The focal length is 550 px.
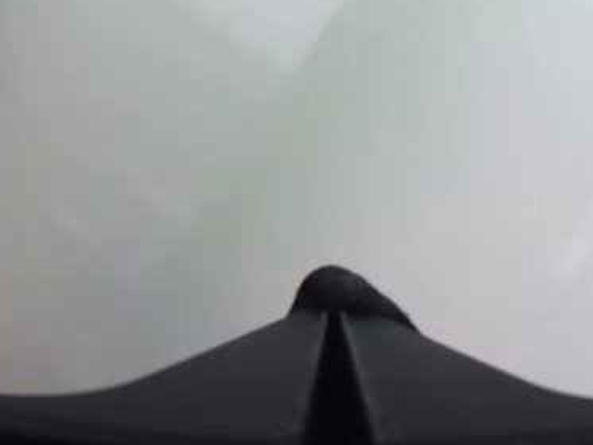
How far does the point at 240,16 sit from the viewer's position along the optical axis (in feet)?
1.718

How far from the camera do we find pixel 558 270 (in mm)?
517

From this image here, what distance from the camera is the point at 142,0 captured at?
535 mm

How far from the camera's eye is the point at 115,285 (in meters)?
0.579

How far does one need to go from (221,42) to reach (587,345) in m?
0.503

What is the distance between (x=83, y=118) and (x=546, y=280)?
51.9cm

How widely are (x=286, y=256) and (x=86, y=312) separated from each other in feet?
0.797

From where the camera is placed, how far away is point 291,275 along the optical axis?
0.552m

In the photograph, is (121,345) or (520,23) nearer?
(520,23)

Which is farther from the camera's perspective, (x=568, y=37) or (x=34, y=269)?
(x=34, y=269)

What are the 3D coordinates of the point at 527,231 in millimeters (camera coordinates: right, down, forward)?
(230, 12, 516)

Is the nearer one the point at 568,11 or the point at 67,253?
the point at 568,11

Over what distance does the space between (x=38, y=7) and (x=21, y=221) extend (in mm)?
250

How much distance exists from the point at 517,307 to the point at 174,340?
364 millimetres

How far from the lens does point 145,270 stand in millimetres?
572

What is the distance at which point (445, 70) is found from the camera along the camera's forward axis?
0.506 meters

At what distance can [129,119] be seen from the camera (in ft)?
1.814

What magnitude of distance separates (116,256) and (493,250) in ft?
1.295

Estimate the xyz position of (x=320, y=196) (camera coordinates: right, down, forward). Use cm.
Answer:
(2.3, -2.6, 53.8)

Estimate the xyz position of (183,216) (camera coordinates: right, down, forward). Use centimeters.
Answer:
(-11.7, -0.5, 55.9)

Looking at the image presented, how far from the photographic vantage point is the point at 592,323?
1.704 feet
